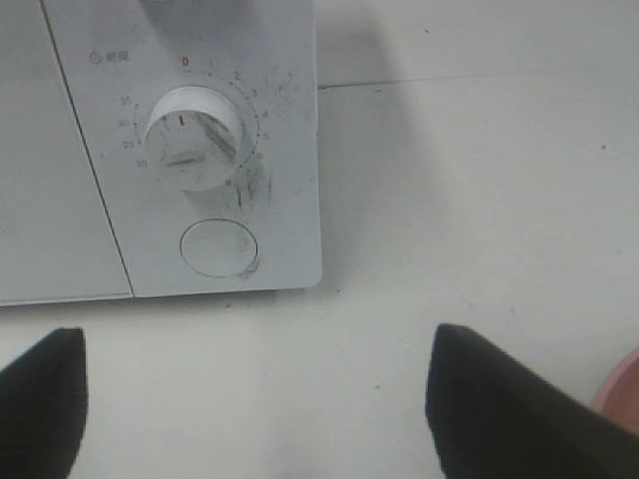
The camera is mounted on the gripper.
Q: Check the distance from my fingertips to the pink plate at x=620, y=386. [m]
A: 0.169
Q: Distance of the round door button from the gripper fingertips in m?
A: 0.154
